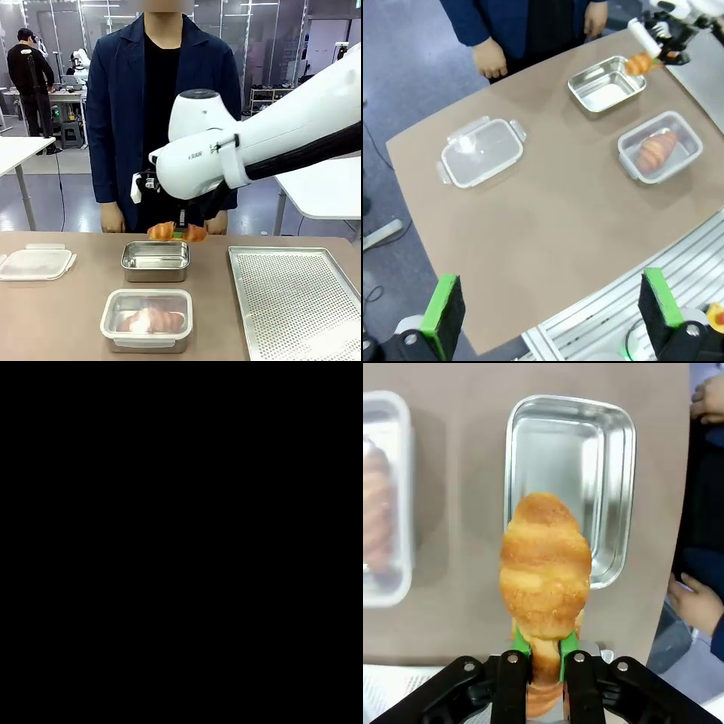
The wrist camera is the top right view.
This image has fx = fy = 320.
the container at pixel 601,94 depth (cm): 83
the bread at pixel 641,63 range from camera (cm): 63
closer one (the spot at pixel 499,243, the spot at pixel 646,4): spot at pixel 499,243
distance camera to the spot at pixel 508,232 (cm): 70
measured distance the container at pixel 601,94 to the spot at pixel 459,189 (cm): 44
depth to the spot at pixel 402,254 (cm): 159
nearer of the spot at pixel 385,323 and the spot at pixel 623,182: spot at pixel 623,182
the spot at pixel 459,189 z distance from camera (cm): 75
